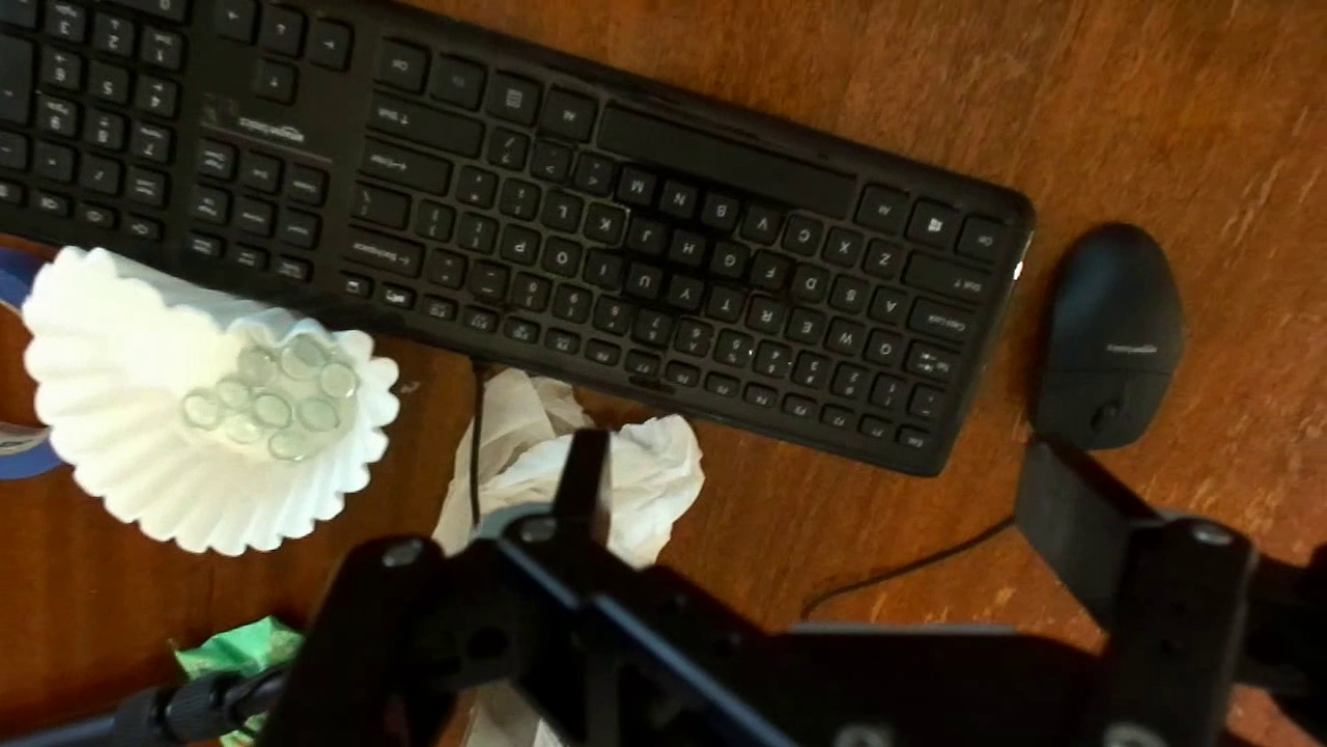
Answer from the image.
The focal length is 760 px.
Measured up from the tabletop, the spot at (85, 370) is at 1.5 inches.
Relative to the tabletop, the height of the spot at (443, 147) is 0.8 inches.
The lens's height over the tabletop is 14.0 inches.
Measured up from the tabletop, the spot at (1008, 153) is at 0.0 inches.
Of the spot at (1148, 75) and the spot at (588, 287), the spot at (1148, 75) is lower.
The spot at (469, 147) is 0.8 inches above the tabletop.
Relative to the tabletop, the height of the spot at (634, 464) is 0.7 inches.
